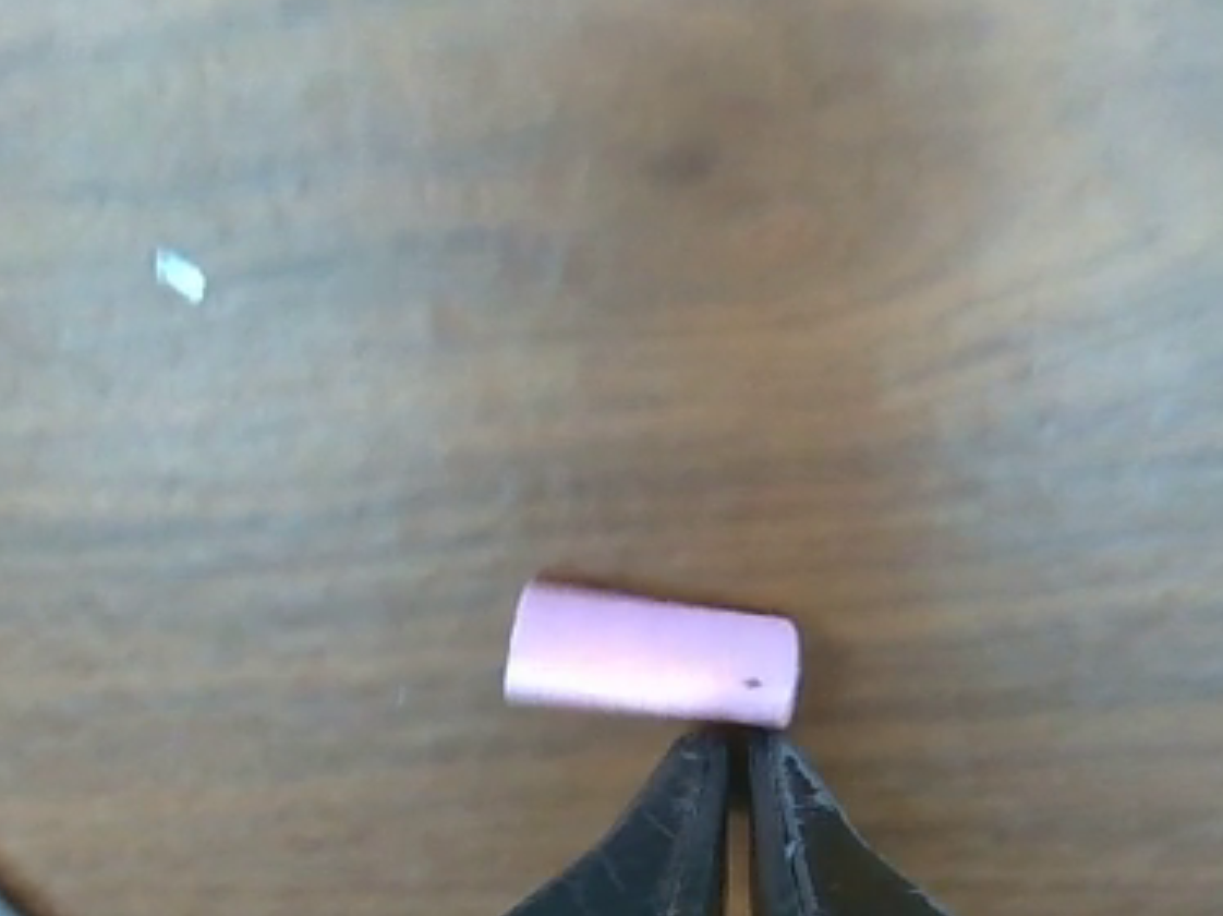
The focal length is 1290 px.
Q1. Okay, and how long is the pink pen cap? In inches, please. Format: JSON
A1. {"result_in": 1.2}

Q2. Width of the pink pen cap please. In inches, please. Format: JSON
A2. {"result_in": 0.5}

